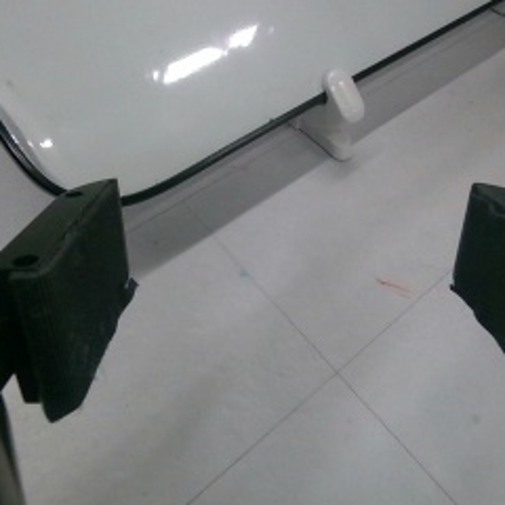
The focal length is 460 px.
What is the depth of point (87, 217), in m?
0.087
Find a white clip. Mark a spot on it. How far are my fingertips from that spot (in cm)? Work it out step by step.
Where the fingertips would meet: pixel (285, 232), depth ≈ 10.8 cm
White clip: pixel (325, 120), depth ≈ 19.6 cm
Forward = object depth - fingertip depth = 19.6 - 10.8 = 8.8 cm
Right of the fingertips ≈ 2.1 cm
Down from the fingertips ≈ -5.2 cm
Distance = √(forward² + right² + down²) = √(8.8² + 2.1² + (-5.2)²) = 10.4 cm
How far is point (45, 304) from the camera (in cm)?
7.2
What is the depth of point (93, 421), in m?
0.143
